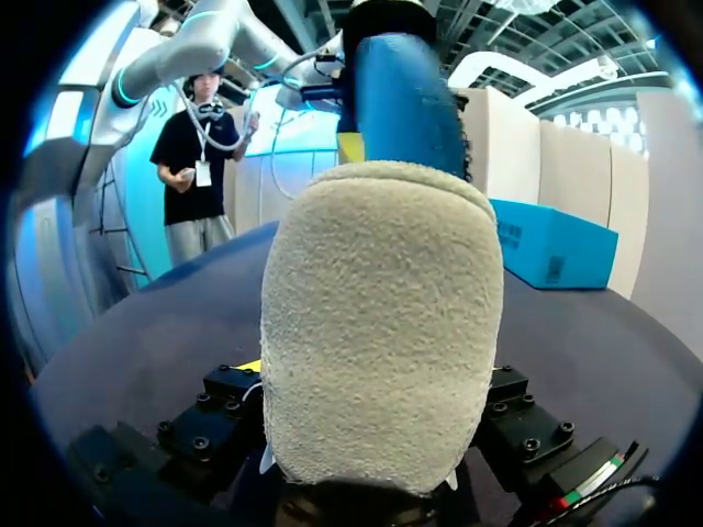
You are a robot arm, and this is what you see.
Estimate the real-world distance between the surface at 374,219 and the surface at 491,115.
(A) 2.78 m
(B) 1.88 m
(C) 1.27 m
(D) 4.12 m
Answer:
B
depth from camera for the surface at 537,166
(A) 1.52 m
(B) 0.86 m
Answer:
A
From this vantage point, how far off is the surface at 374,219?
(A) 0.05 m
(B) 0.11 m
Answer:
A
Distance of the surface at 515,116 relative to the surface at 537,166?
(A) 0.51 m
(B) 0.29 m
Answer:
A
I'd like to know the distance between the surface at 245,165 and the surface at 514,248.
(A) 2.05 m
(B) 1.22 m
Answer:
A
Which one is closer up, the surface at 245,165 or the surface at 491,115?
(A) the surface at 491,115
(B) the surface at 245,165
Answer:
A
